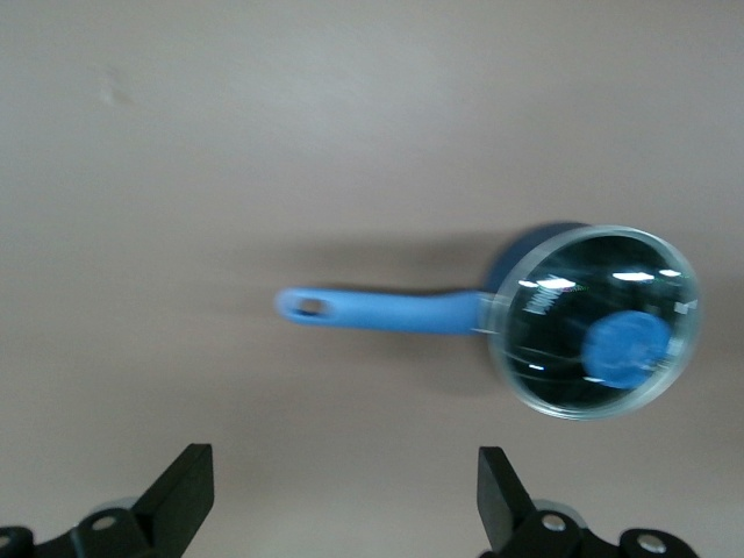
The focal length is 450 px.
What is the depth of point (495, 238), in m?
0.438
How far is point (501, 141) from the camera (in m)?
0.415
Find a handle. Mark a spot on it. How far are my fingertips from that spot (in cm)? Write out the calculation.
Where the fingertips would meet: at (347, 454), depth ≈ 16.4 cm
Handle: at (448, 314), depth ≈ 36.8 cm
Forward = object depth − fingertip depth = 36.8 − 16.4 = 20.4 cm
Right of the fingertips ≈ 6.9 cm
Down from the fingertips ≈ -3.7 cm
Straight-line distance = √(forward² + right² + down²) = √(20.4² + 6.9² + (-3.7)²) = 21.9 cm
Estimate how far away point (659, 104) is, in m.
0.409
